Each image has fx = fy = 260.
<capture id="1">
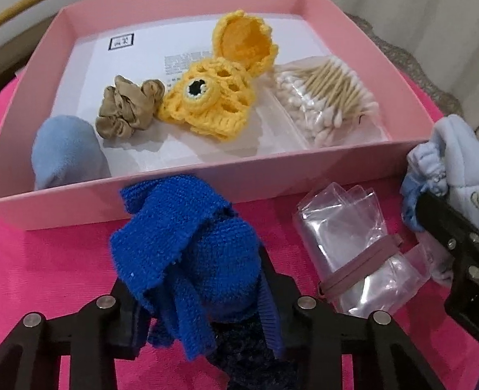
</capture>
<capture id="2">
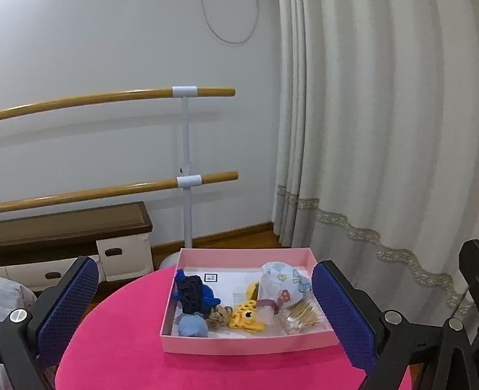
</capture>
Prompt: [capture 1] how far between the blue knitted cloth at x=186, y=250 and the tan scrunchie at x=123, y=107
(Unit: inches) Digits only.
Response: 5.2

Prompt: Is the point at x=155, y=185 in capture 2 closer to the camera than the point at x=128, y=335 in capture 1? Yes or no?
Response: No

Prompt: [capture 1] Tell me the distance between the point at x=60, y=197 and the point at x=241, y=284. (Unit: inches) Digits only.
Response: 4.0

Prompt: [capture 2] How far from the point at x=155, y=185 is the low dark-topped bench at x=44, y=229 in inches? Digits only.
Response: 28.8

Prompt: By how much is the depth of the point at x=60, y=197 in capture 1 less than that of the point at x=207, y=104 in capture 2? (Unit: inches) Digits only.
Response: 52.6

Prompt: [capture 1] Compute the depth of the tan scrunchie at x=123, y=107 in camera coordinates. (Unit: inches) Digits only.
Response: 6.6

